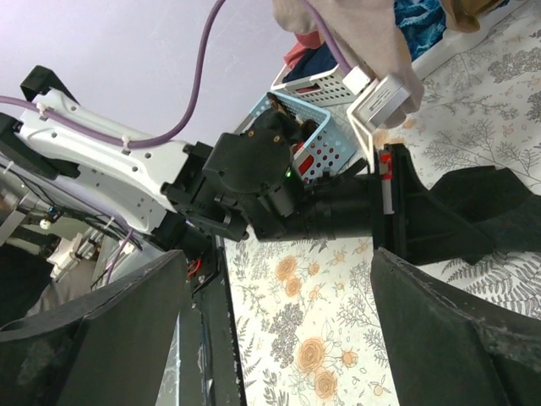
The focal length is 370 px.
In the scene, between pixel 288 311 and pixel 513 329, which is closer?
pixel 513 329

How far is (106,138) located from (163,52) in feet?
1.763

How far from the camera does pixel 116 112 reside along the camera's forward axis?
0.877 metres

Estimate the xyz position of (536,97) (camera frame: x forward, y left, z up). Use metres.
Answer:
(0.402, -0.300, 0.119)

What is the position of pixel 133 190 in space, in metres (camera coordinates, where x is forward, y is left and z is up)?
(0.592, 0.219, 0.020)

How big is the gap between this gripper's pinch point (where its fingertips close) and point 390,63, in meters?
0.210

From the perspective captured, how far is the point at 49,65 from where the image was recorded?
0.804 meters

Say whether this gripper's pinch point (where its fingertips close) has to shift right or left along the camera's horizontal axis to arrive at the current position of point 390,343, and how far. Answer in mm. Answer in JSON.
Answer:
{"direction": "right", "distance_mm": 37}

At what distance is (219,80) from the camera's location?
0.881m

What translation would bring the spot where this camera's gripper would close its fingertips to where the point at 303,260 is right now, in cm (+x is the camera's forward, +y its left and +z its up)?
(38.1, -4.6, -6.3)

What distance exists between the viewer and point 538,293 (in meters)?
0.296

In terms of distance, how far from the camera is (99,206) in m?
0.958

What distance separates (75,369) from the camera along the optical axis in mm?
70

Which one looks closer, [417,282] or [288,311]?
[417,282]

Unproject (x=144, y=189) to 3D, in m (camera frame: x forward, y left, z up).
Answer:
(0.369, 0.126, 0.013)

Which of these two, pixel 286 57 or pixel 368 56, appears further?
pixel 286 57

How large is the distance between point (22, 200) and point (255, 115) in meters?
0.636

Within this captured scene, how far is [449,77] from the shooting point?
52.5 centimetres

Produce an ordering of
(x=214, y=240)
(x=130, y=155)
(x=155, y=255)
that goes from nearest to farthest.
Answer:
1. (x=130, y=155)
2. (x=214, y=240)
3. (x=155, y=255)

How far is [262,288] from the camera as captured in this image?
559mm

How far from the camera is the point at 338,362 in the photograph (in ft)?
1.296

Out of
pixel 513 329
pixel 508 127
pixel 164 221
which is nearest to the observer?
pixel 513 329

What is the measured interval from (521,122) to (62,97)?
1.639 feet

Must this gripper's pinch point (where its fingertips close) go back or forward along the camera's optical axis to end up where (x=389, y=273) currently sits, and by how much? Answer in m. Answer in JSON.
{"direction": "back", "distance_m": 0.029}

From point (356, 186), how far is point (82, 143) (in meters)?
0.276

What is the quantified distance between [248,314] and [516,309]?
1.163 feet

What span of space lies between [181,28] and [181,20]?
0.050ft
